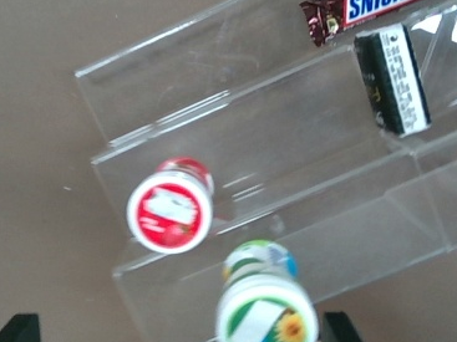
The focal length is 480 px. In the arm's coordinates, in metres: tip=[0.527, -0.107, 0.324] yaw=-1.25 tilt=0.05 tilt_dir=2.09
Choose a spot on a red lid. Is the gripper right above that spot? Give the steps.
Red lid: at (169, 207)
Where the gripper would land: (212, 196)
Gap right in the picture ≈ -0.028 m
Gap up in the picture ≈ -0.005 m
Picture right, in the arm's axes = (cos(yaw), sin(yaw)) = (cos(-1.25), sin(-1.25)) = (0.315, -0.949)
Picture up, in the arm's axes = (-sin(yaw), cos(yaw)) = (0.949, 0.315)
Move = gap right × picture right + gap up × picture up = -0.028 × (0.315, -0.949) + (-0.005) × (0.949, 0.315) = (-0.014, 0.025) m
Target = tip + move = (0.527, -0.107) + (-0.014, 0.025) = (0.513, -0.082) m
Length of the move = √((-0.014)² + 0.025²) = 0.029 m
Lined up (within 0.02 m)? 0.029 ≥ 0.02, so no
